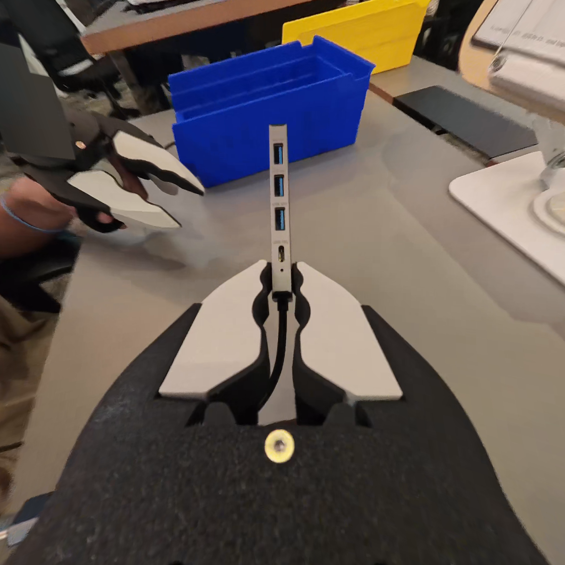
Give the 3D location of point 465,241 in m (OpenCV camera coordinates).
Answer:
(0.206, -0.046, 0.266)

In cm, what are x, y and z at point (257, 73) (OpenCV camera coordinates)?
(-4.7, -39.1, 44.4)

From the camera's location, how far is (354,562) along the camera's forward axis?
0.04 m

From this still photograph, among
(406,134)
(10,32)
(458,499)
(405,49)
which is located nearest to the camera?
(458,499)

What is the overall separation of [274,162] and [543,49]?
9.65 inches

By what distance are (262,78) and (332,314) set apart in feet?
1.78

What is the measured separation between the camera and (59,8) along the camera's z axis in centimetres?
177.8

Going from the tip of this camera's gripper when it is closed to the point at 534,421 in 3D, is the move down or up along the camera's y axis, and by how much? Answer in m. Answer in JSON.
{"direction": "down", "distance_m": 0.111}

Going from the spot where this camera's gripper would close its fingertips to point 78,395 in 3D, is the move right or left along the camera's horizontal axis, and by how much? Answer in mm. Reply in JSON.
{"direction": "left", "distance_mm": 193}

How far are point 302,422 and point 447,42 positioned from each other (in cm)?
189.8

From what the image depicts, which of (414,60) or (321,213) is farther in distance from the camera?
(414,60)

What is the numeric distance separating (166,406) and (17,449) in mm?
390

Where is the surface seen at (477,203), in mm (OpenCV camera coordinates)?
(238, -96, 290)

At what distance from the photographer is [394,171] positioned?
0.35m

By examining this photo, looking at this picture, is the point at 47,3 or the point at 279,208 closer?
the point at 279,208

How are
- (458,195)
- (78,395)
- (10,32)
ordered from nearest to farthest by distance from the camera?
(10,32) < (78,395) < (458,195)

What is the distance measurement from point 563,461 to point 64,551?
0.27 metres

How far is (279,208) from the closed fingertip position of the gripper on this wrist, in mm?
34

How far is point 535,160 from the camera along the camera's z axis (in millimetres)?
317

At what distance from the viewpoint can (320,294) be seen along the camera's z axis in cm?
10.0

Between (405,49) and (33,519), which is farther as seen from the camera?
(405,49)

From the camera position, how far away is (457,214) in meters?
0.29

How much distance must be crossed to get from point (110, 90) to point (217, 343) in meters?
3.14

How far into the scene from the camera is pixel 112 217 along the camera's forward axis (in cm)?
22.4

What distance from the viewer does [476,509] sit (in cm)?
4.1

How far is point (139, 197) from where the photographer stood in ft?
0.70

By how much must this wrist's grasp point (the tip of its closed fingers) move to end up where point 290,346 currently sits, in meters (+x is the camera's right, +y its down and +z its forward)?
(0.008, 0.070, 0.082)
